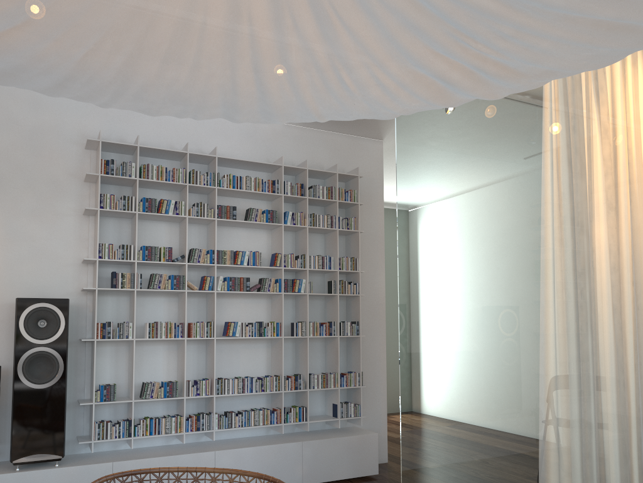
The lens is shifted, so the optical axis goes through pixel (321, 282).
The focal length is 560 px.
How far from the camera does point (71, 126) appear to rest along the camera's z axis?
149 inches

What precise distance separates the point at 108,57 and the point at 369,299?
4195 millimetres

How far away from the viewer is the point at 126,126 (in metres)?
3.93

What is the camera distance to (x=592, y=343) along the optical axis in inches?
56.1

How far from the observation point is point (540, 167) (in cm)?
159

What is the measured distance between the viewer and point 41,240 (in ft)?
11.9

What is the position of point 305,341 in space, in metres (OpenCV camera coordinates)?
(-0.12, 0.45, 4.24)

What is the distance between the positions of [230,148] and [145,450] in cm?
228

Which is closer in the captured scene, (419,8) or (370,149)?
(419,8)

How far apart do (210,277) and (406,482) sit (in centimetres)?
226

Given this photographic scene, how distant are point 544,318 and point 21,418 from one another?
2981 mm

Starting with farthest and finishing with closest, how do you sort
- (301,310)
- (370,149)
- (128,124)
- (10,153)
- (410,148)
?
(370,149) > (301,310) > (128,124) > (10,153) > (410,148)

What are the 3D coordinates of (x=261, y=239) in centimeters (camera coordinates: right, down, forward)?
(-47, -34, 434)

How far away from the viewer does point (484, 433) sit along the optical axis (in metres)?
1.76

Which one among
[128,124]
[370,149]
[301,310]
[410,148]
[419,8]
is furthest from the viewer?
[370,149]

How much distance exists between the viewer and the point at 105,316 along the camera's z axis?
3.78 meters

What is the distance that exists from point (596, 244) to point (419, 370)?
843 millimetres

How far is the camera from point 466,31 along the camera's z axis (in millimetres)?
566

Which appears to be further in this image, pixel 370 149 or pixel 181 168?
pixel 370 149

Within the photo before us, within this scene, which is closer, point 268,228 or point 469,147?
point 469,147

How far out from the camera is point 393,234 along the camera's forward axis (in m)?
7.62

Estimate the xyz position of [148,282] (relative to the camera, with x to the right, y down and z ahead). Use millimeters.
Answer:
(-1223, -4, 3927)

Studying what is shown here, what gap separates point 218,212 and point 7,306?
149 centimetres
